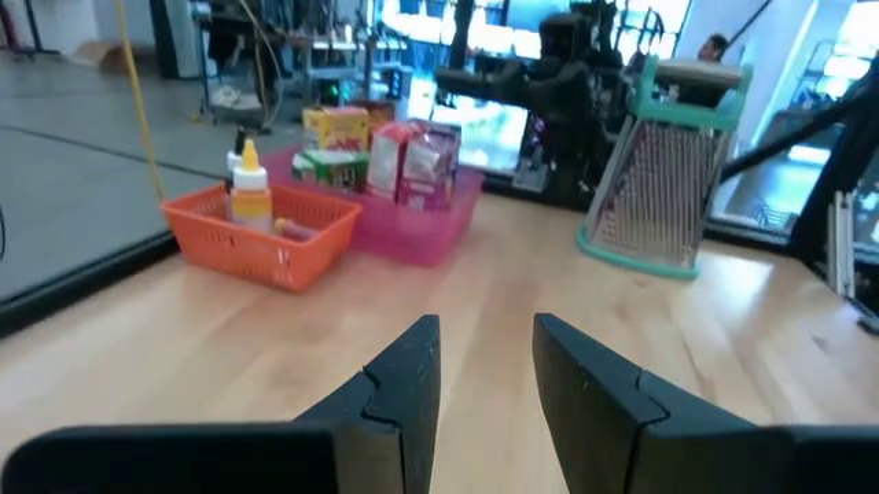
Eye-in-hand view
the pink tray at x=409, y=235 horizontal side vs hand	left
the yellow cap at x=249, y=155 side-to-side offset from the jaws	left by 18.0 centimeters
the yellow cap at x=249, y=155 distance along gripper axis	29.5 centimeters
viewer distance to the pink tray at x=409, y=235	47.8 centimeters
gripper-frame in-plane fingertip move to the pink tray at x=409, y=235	left by 4.7 centimeters; down by 9.1 centimeters
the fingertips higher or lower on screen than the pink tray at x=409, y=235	lower
